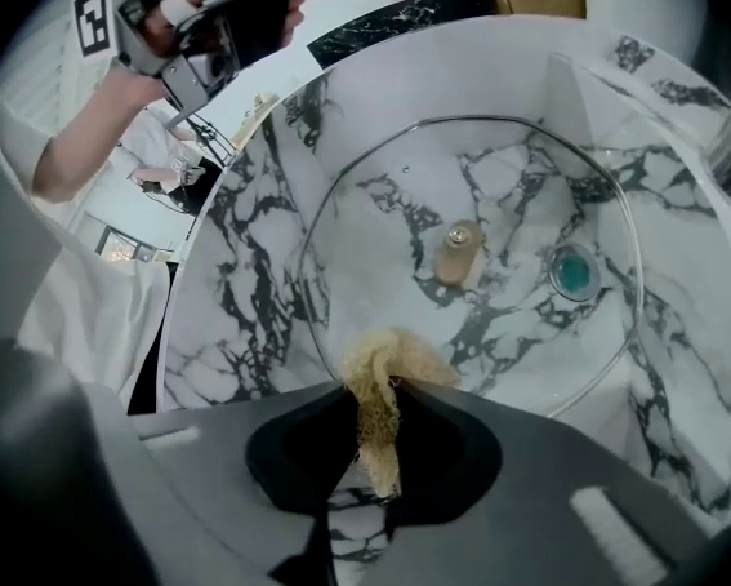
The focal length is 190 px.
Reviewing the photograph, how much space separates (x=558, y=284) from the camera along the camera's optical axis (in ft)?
0.440

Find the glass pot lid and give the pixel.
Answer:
(499, 187)

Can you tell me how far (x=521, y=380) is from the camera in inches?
5.20

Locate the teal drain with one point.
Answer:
[571, 272]

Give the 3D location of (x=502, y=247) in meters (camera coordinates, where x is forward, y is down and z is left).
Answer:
(0.169, -0.047, -0.140)

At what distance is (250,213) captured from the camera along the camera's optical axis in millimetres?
152

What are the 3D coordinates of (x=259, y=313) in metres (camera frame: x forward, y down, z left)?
(0.154, 0.017, 0.089)

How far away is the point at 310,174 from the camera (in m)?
0.230

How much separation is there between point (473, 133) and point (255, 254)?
0.971 ft

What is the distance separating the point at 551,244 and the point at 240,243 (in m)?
0.290

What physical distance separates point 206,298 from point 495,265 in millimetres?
247

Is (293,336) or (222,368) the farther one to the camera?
(293,336)

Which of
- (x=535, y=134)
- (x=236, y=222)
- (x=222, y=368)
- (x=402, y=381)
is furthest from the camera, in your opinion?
(x=535, y=134)

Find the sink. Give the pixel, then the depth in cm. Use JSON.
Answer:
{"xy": [248, 267], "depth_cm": 14.8}

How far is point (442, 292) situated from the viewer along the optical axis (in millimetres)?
186

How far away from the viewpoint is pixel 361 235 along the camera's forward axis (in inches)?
9.94

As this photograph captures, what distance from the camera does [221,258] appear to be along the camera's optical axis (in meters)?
0.127

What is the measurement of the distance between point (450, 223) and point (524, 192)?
100 millimetres

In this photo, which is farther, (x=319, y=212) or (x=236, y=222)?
(x=319, y=212)

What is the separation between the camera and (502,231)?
17.2 centimetres
